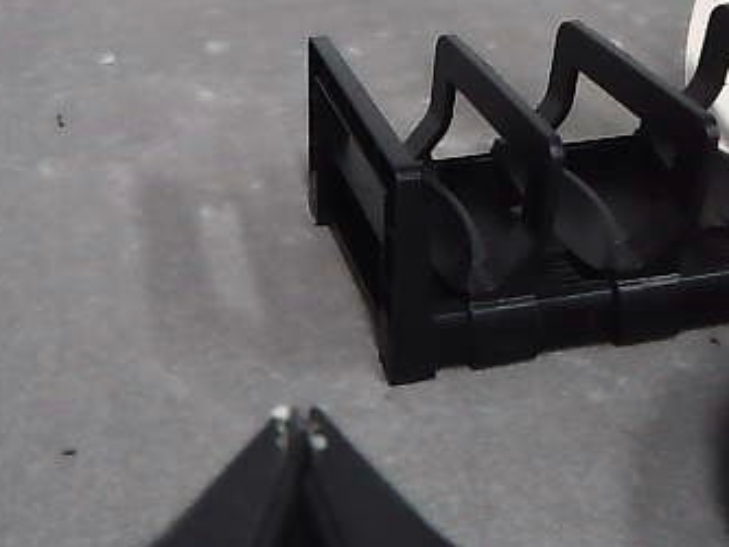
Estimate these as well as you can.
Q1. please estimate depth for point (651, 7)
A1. The depth is 63.6cm.

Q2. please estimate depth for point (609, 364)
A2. The depth is 33.9cm.

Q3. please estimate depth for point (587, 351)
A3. The depth is 34.4cm.

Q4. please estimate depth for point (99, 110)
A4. The depth is 50.2cm.

